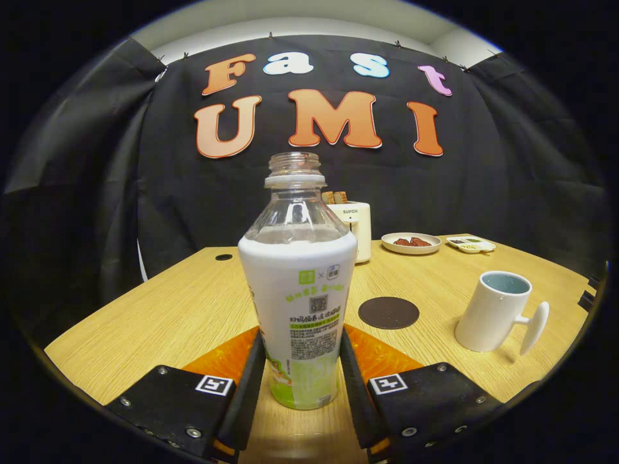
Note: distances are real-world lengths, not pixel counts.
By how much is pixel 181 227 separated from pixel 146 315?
0.61 m

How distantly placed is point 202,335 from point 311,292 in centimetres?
21.2

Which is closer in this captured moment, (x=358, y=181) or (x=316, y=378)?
(x=316, y=378)

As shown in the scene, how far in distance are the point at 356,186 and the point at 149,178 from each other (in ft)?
2.77

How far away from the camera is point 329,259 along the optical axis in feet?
0.27

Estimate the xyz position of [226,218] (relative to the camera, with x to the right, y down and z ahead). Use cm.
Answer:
(-30.4, -5.8, 73.5)

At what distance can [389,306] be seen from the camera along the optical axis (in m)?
0.26

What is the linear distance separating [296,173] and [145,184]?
0.94m

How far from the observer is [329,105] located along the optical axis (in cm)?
63.4

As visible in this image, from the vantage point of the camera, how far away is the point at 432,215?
2.355 feet

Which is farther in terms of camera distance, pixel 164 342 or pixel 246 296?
pixel 246 296

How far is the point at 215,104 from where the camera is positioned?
644 millimetres

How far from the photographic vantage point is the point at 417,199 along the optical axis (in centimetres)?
70.4

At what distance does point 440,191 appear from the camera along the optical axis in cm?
70.1

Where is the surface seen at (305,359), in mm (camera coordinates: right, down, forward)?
(-2, 79, 95)

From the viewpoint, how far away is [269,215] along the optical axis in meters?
0.10

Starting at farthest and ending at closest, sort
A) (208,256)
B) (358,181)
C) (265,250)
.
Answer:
(358,181) > (208,256) > (265,250)

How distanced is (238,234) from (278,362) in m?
0.69

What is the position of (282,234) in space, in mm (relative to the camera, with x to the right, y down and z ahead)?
(-11, 1, 86)

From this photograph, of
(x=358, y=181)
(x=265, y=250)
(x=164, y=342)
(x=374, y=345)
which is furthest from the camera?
(x=358, y=181)

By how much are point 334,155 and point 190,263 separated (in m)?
0.59

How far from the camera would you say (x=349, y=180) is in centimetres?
68.7
